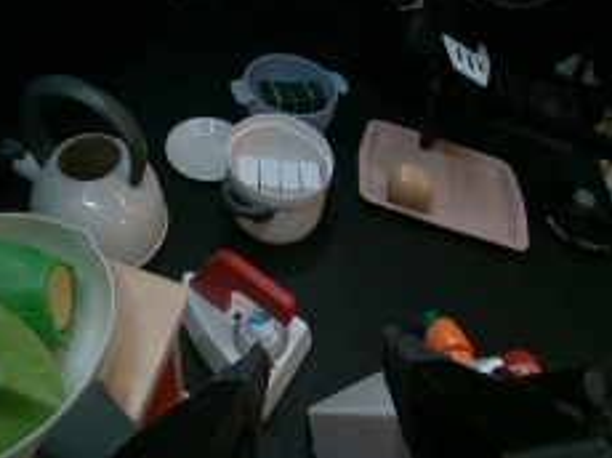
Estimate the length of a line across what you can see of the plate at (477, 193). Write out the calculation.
Real size ≈ 21.6 cm
Edge pixels: (359, 157), (522, 208)
Size in the image = √((522 − 359)² + (208 − 157)²) = 171 px
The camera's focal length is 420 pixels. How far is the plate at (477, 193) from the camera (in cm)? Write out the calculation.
Distance from the camera = focal length × real size / size in the image = 420 × 21.6 / 171 = 53.1 cm
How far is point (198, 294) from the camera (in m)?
0.358
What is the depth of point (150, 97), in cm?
53.8
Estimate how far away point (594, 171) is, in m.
0.634
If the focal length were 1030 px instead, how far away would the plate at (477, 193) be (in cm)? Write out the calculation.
Distance from the camera = focal length × real size / size in the image = 1030 × 21.6 / 171 = 130.1 cm
